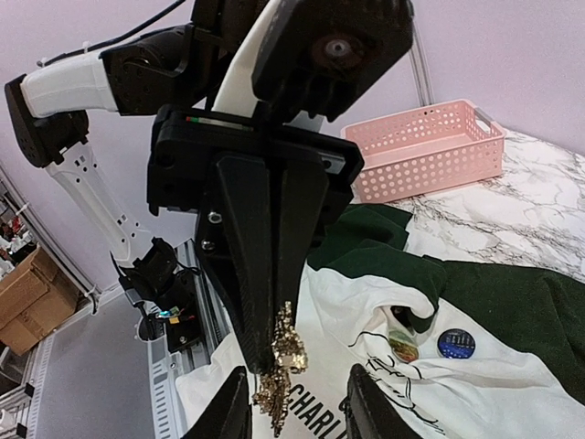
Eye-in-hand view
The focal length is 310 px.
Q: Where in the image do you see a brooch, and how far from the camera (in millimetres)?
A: x=285, y=365, 81 mm
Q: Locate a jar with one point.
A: Not in view.
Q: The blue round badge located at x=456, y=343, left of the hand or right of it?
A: right
